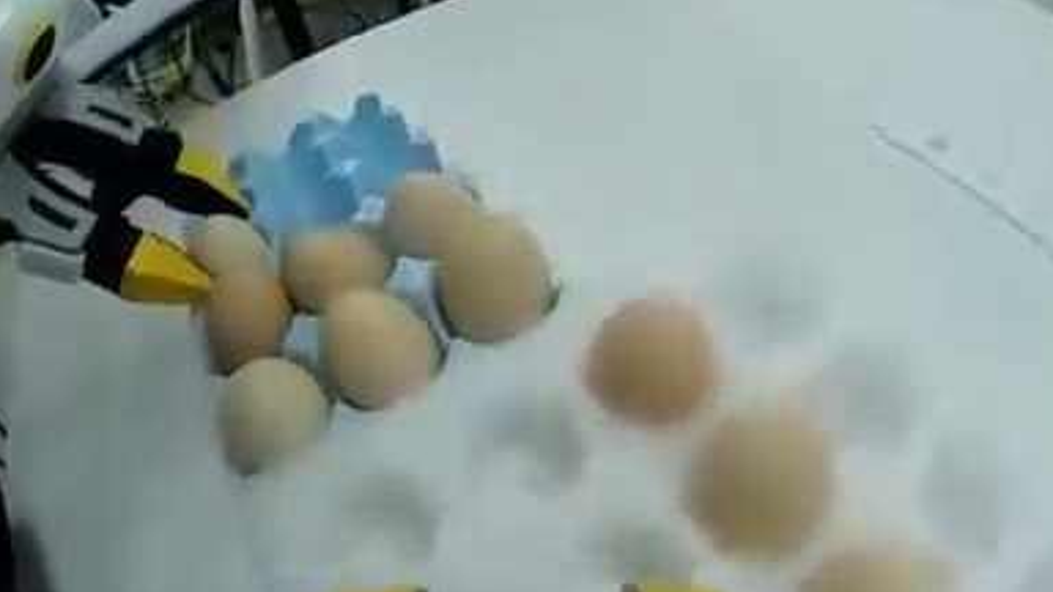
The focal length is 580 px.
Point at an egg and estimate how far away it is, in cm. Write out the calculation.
Position in the image: (494, 272)
Edges: (494, 215), (494, 341)
Size in the image = 341 − 215 = 126 px
Physical size ≈ 4.7 cm
Depth = focal length × physical size / size in the image = 580 × 4.7 / 126 = 21.6 cm
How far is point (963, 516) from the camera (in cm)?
13.5
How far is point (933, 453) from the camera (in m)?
0.151
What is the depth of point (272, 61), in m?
1.749
